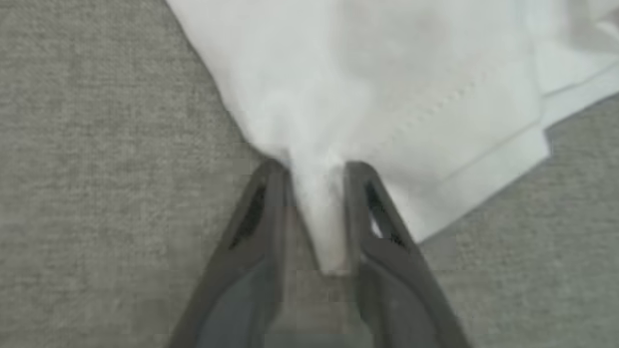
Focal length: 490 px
Q1. Guess how far the point at <593, 157> is from the lens. [centimetres]
A1. 10.9 centimeters

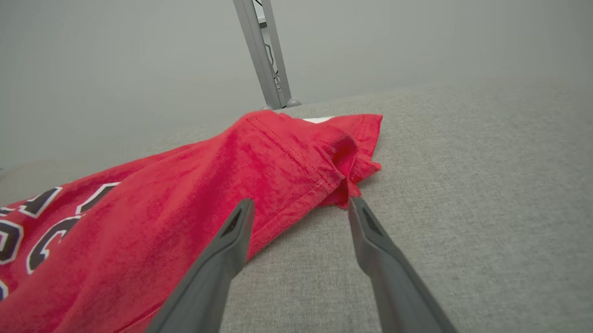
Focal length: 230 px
Q2. Guess how far the point at <420, 234> is from the lens. [centimetres]
A2. 13.8 centimeters

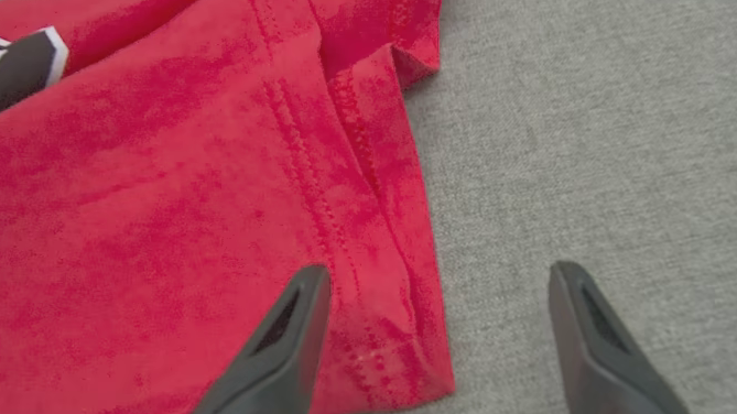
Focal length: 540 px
Q3. Guess how far the point at <87, 87> is from the lens. [centimetres]
A3. 15.1 centimeters

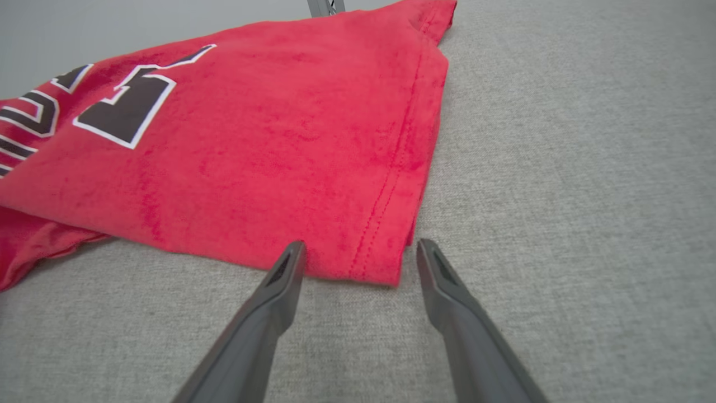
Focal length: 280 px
Q4. Guess how far the point at <385, 223> is from the lens. [centimetres]
A4. 10.9 centimeters

